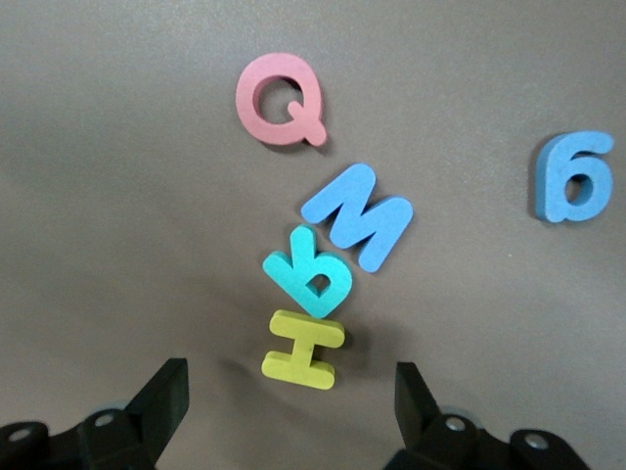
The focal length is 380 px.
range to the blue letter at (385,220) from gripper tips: 81 mm.
